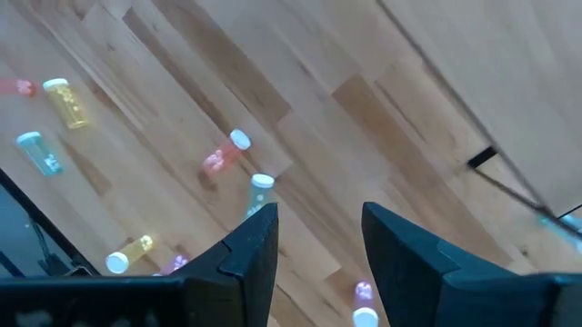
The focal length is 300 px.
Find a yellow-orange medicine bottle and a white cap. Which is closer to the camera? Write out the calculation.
Yellow-orange medicine bottle: pixel (61, 95), depth ≈ 39.6 cm
White cap: pixel (239, 137), depth ≈ 36.0 cm
Comparison: 36.0 < 39.6
Answer: white cap
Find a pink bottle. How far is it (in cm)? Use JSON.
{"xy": [227, 153], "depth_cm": 37.8}
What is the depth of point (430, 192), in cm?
34.4
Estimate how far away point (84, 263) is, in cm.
45.3
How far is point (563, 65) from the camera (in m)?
0.171
